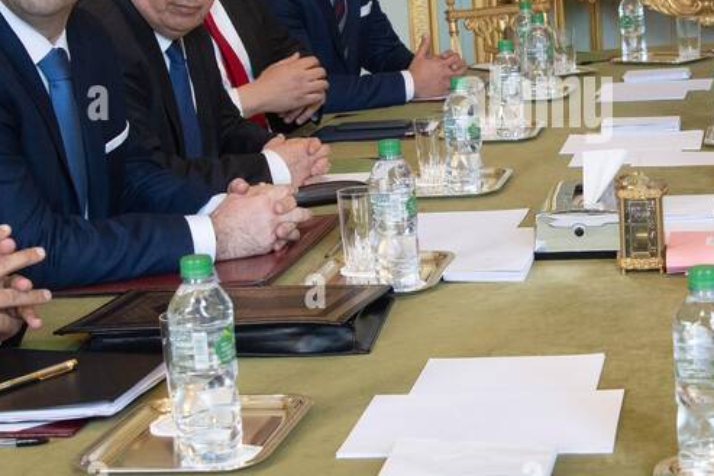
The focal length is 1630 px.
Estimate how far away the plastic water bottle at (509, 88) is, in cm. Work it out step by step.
Opposite edges: (509, 38), (509, 139)
Actual size ≈ 23.4 cm
Size in the image = 139 - 38 = 101 px
Distance from the camera = focal length · actual size / size in the image = 1630 · 23.4 / 101 = 377.6 cm
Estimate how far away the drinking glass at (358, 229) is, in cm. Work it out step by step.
Opposite edges: (356, 187), (361, 284)
Actual size ≈ 14.6 cm
Size in the image = √((361 - 356)² + (284 - 187)²) = 97 px
Distance from the camera = focal length · actual size / size in the image = 1630 · 14.6 / 97 = 245.3 cm
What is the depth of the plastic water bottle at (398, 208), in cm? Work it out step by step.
Opposite edges: (387, 140), (403, 293)
Actual size ≈ 22.5 cm
Size in the image = √((403 - 387)² + (293 - 140)²) = 154 px
Distance from the camera = focal length · actual size / size in the image = 1630 · 22.5 / 154 = 238.1 cm
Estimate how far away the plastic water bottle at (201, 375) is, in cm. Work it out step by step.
Opposite edges: (192, 254), (210, 469)
Actual size ≈ 23.4 cm
Size in the image = √((210 - 192)² + (469 - 254)²) = 216 px
Distance from the camera = focal length · actual size / size in the image = 1630 · 23.4 / 216 = 176.6 cm
